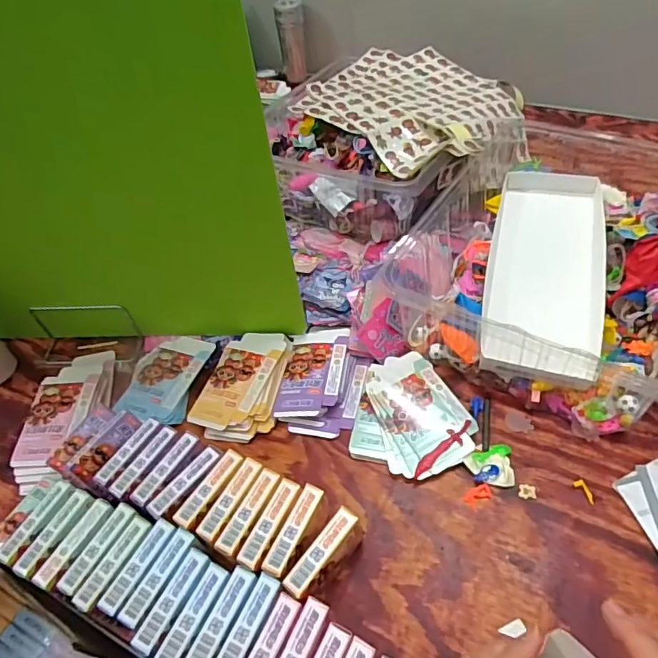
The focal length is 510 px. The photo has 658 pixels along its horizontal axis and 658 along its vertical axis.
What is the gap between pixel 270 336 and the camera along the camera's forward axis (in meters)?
0.736

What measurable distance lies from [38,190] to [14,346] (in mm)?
262

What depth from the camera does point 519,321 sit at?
67.7cm

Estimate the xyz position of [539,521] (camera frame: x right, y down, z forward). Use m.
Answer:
(0.226, 0.207, 0.548)

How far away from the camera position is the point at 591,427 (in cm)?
59.7

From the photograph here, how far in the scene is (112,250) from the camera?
95.3 centimetres

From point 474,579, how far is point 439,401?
20.3cm

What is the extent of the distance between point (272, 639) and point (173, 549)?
13.2 cm

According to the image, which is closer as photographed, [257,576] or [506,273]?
[257,576]

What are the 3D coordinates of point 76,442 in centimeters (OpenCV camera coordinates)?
(-31.4, 14.1, 63.2)

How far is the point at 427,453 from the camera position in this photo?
0.598 m

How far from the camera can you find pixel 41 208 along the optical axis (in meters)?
0.841

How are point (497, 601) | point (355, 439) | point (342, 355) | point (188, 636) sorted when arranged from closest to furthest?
point (188, 636), point (497, 601), point (355, 439), point (342, 355)

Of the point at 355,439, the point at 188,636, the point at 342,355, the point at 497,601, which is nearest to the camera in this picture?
the point at 188,636

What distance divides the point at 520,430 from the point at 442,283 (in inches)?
9.59

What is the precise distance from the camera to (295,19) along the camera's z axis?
4.050ft

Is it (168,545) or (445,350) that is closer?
(168,545)

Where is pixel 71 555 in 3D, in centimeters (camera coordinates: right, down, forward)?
(-26.1, 23.0, 51.7)

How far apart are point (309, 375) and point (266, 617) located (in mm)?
301

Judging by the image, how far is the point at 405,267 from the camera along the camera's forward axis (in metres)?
0.749

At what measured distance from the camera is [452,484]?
584mm

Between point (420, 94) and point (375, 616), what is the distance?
0.854 meters

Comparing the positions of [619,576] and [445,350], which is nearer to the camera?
[619,576]
